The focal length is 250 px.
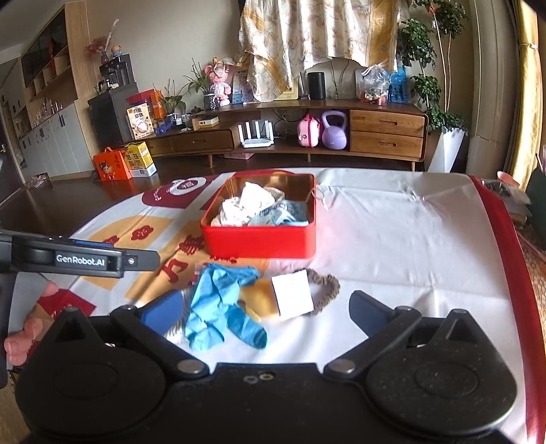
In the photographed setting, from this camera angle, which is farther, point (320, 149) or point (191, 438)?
point (320, 149)

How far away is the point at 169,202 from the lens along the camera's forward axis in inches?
23.46

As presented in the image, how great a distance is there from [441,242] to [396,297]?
6.49 inches

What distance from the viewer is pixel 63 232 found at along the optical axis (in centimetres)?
156.4

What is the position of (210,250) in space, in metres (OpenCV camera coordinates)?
(-0.102, 0.046, 0.407)

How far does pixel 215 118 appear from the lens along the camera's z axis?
71.66 inches

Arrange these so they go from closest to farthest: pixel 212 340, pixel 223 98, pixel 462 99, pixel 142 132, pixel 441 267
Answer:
pixel 212 340 → pixel 441 267 → pixel 462 99 → pixel 223 98 → pixel 142 132

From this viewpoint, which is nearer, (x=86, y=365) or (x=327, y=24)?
(x=86, y=365)

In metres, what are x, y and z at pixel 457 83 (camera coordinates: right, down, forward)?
(1.230, -0.937, 1.182)

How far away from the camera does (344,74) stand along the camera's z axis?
5.261ft

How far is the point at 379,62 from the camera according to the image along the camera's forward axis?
4.437 feet

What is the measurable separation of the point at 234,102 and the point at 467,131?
173.7 centimetres

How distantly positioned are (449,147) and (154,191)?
168.9 centimetres

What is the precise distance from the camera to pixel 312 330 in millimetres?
283

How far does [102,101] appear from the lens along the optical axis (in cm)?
182.8

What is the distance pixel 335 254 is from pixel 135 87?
2579mm

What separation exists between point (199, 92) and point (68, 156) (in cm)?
210.9

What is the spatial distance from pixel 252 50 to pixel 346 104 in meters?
0.744

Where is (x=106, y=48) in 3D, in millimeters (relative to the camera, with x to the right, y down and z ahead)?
(-1664, -1791, 1722)

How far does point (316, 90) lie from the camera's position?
5.430 feet

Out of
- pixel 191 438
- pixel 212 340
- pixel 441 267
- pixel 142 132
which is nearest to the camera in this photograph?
pixel 191 438

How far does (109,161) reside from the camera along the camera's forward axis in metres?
2.070

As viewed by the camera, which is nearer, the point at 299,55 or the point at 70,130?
the point at 299,55
